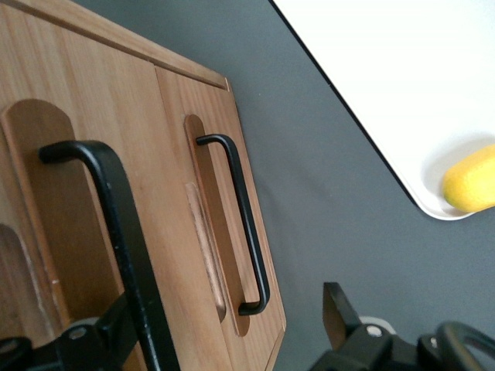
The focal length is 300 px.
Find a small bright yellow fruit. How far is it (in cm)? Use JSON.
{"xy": [468, 187], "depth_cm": 27.8}
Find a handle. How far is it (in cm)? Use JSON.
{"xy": [246, 308], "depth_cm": 27.7}
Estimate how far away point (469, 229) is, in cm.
32.4
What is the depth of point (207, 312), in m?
0.230
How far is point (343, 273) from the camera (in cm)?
37.8
